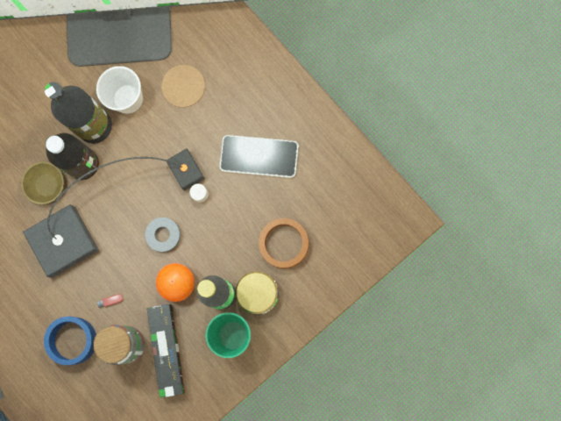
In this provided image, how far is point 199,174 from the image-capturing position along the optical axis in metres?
2.06

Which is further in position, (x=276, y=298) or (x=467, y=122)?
(x=467, y=122)

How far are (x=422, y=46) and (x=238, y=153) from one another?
1066 millimetres

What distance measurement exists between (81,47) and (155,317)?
0.59 metres

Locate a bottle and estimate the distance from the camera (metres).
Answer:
(79,112), 1.921 metres

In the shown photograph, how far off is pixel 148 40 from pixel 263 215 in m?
0.44

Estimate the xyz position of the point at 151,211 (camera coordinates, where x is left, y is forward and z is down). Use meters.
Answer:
(0.265, 2.096, 0.003)

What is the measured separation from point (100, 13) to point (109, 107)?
0.21 meters

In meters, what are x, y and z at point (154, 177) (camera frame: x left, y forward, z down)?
(0.259, 2.105, -0.068)

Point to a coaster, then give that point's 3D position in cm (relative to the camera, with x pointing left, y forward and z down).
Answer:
(183, 86), at (20.1, 212.2, -25.8)

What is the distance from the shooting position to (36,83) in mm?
2147

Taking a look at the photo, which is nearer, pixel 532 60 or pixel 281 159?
pixel 281 159

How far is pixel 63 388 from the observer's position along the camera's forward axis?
2060 millimetres

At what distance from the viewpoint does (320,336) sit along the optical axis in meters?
2.88

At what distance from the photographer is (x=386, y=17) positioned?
9.791 feet

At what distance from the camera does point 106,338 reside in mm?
1930

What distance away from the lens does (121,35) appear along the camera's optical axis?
2139mm

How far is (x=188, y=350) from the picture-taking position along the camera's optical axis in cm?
205.4
